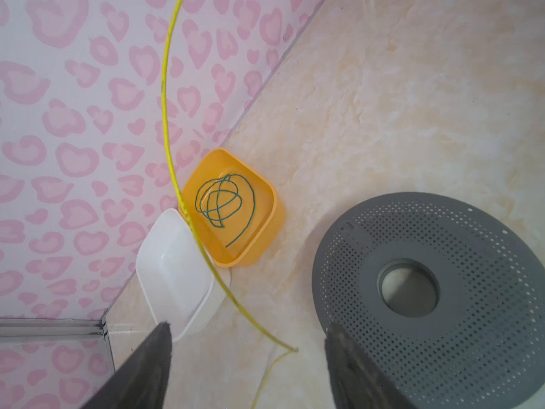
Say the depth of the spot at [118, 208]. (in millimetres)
520 millimetres.
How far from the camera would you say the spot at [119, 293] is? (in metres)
0.620 metres.
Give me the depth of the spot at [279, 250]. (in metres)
0.412 metres.
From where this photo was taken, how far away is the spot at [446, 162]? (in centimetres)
34.3 centimetres.
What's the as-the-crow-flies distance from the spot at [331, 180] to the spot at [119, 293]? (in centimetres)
64.8 centimetres.
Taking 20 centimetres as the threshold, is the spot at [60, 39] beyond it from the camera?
Yes.
